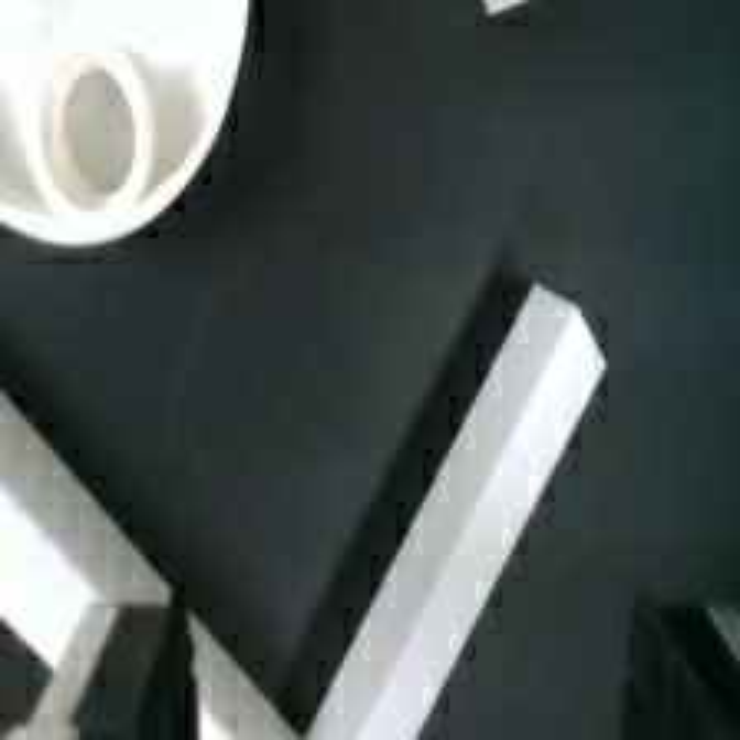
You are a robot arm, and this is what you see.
From the look of it, the spot at pixel <104, 332> is 7.4 inches from the camera.
From the look of it, the spot at pixel <127, 292> is 7.4 inches from the camera.
From the look of it, the spot at pixel <67, 282> is 7.2 inches from the camera.
